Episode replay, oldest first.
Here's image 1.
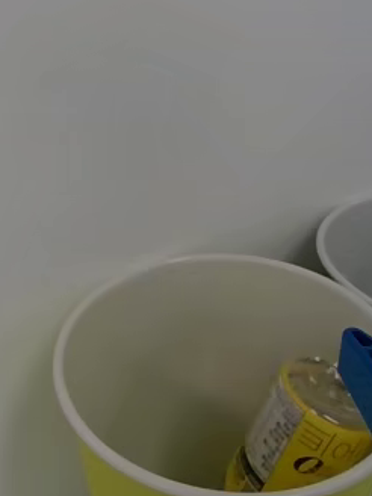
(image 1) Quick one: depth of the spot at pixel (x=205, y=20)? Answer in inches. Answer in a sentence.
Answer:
From the lens, the spot at pixel (x=205, y=20) is about 15.3 in away.
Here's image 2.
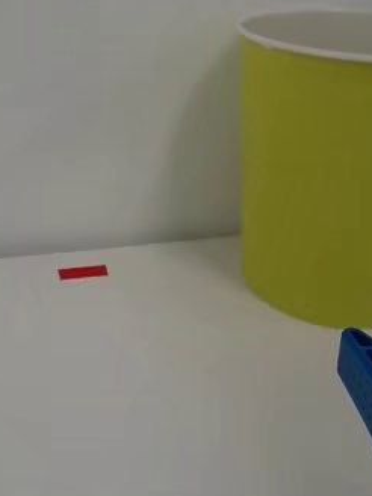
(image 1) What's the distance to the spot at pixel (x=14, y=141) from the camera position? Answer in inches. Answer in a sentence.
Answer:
The spot at pixel (x=14, y=141) has a depth from the camera of 13.7 in.
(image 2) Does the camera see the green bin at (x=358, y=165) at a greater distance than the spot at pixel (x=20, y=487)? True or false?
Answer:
true
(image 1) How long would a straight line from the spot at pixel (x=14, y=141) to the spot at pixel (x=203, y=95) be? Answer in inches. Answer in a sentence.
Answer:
The actual distance between the spot at pixel (x=14, y=141) and the spot at pixel (x=203, y=95) is close to 5.4 in.
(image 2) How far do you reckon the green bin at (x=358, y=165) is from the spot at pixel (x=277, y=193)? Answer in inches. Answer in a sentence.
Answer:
A straight line from the green bin at (x=358, y=165) to the spot at pixel (x=277, y=193) would be 2.8 in long.
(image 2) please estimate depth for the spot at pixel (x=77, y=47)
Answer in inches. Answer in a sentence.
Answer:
Looking through the camera, the spot at pixel (x=77, y=47) is about 19.7 in away.
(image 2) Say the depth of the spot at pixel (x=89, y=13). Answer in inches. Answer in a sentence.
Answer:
The photo places the spot at pixel (x=89, y=13) at a depth of 19.2 in.
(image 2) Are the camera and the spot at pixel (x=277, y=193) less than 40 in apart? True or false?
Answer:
true
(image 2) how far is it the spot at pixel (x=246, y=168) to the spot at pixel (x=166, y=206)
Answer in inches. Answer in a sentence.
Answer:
The spot at pixel (x=246, y=168) and the spot at pixel (x=166, y=206) are 4.8 in apart.
